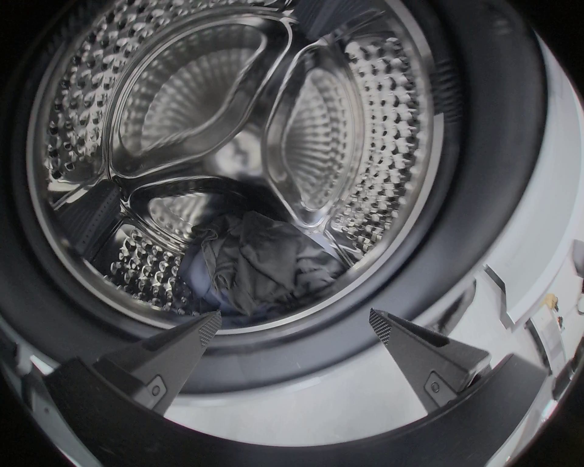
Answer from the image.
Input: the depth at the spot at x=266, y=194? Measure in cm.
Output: roughly 29.4cm
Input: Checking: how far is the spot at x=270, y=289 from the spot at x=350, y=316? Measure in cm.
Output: roughly 10.5cm
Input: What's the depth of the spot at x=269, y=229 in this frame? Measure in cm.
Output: roughly 21.0cm
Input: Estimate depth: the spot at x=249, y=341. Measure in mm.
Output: roughly 162mm
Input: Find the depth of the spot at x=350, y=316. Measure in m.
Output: roughly 0.161m
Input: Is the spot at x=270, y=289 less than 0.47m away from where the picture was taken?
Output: yes
